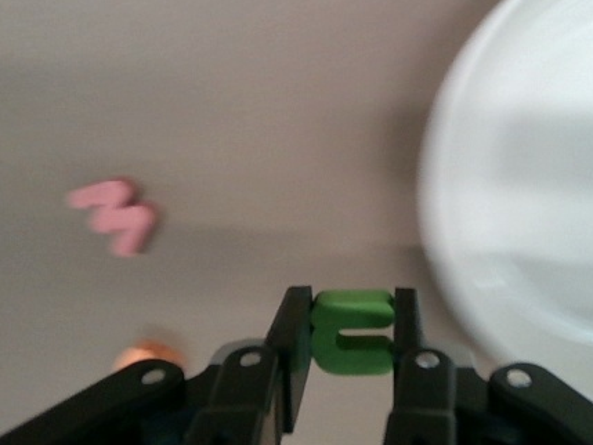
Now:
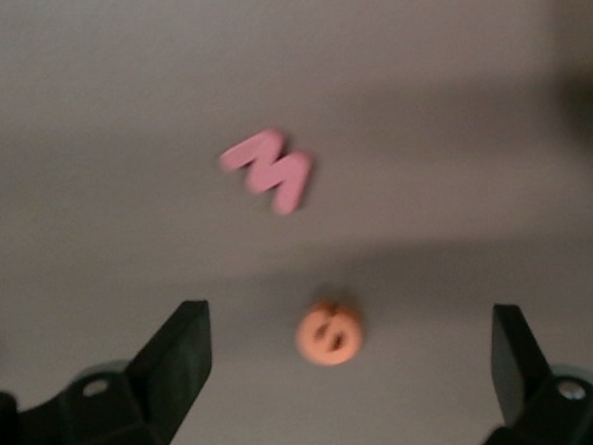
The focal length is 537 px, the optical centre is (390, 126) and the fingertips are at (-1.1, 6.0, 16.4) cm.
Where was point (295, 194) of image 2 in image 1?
[136, 240]
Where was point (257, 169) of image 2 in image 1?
[103, 212]
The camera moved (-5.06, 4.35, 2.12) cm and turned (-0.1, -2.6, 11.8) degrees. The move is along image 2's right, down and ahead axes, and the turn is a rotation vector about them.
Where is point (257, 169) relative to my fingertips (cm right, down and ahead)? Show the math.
In image 1: (103, 212)
Lens distortion: small
With the camera's turn undone = (103, 212) rotated by (0.1, 2.6, -11.8) degrees = (156, 262)
Shift in x = 156 − 257 = -101 px
Pixels from centre = 156 − 390 = -234 px
Depth = (focal length × move right − pixels from centre × move ahead) ÷ shift = (537 × (-5.06) − (-234) × 2.12) ÷ (-101) = (-2717.22 − (-496.08)) ÷ (-101) = -2221.14 ÷ (-101) = 22.0 cm
Right of the camera = (x − centre x) × depth ÷ focal length = (257 − 390) × 22.0 ÷ 537 = -5.4 cm
Down from the camera = (y − centre y) × depth ÷ focal length = (169 − 126) × 22.0 ÷ 537 = 1.8 cm
From the fingertips = (right, down, depth) − fingertips = (-5.4, 1.8, 22.0) − (-1.1, 6.0, 16.4) = (-4.3, -4.2, 5.6) cm
Between the fingers? no
